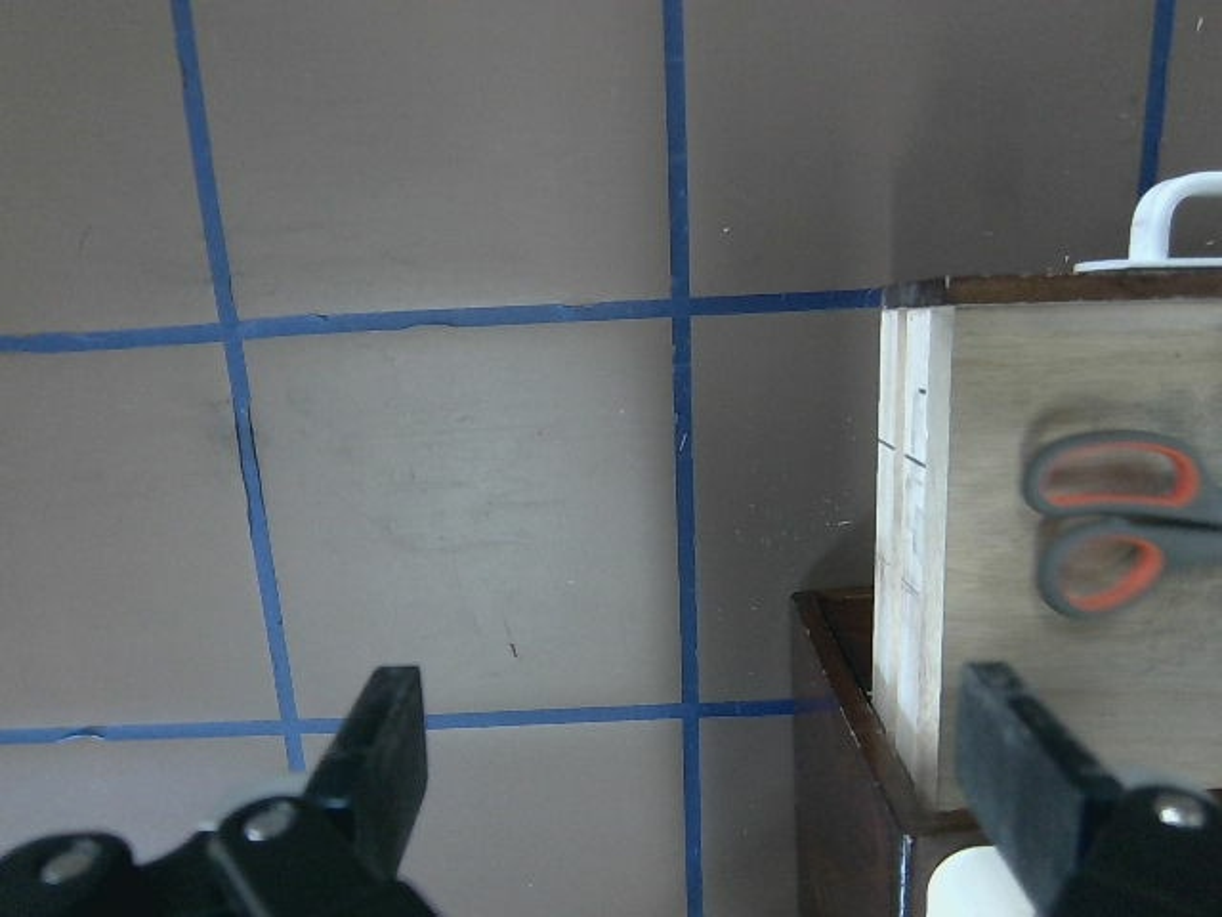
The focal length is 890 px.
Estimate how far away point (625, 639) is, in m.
0.514
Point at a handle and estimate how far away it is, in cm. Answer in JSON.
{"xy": [1156, 209], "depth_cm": 31.7}
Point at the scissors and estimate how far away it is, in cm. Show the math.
Location: (1152, 495)
Opposite edges: (1113, 433), (1138, 599)
Span in pixels = √((1138 − 1113)² + (599 − 433)²) = 168 px
Real span ≈ 7.3 cm
Distance from the camera = focal length × real span / span in pixels = 890 × 7.3 / 168 = 38.7 cm
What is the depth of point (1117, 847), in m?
0.090
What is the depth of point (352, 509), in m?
0.495
